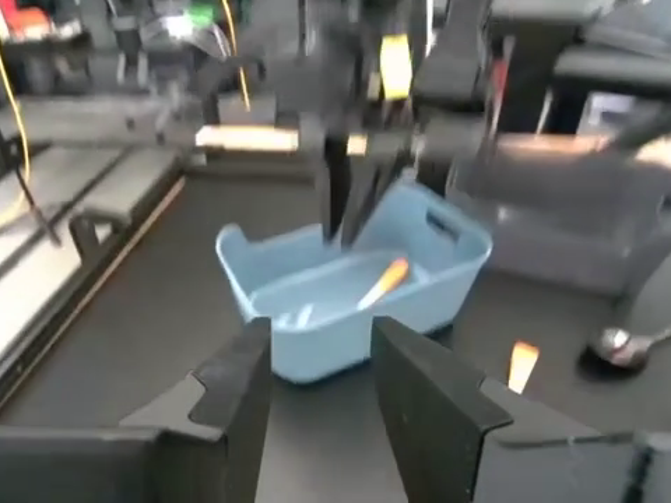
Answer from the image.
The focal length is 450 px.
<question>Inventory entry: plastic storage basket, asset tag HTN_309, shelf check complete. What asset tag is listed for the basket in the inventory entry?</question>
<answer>Asset tag HTN_309</answer>
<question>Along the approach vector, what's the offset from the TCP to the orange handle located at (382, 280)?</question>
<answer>~31.6 cm</answer>
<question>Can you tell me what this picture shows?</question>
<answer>A blurry view past dark gripper fingers shows a light blue basket with an orange-and-white utensil inside, and a shiny metal spoon-like object and another orange-tipped item off to the right.</answer>
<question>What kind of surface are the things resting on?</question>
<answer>They are resting on a flat, dark surface.</answer>
